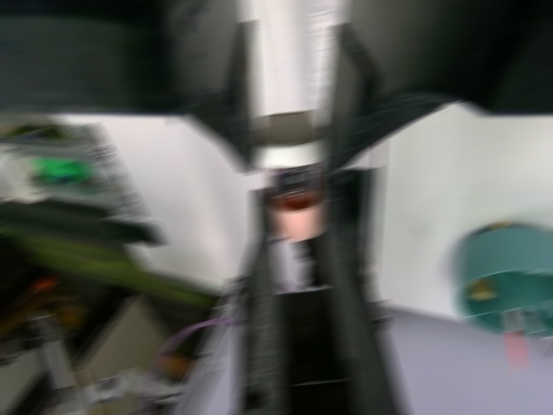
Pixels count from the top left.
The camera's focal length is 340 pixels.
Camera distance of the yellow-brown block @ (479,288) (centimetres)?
roughly 47.3 cm
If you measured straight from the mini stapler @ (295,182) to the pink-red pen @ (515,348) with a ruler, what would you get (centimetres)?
roughly 47.2 cm
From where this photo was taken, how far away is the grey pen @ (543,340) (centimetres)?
roughly 42.6 cm
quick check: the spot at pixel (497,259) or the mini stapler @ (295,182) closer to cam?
the mini stapler @ (295,182)
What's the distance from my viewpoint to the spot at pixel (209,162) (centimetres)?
roughly 59.0 cm
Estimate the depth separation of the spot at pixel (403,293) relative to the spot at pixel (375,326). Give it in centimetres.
roughly 50.9 cm
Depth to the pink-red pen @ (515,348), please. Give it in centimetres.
roughly 43.8 cm
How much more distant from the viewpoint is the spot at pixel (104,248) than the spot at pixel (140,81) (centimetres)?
roughly 297.6 cm
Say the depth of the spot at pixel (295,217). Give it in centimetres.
roughly 13.4 cm
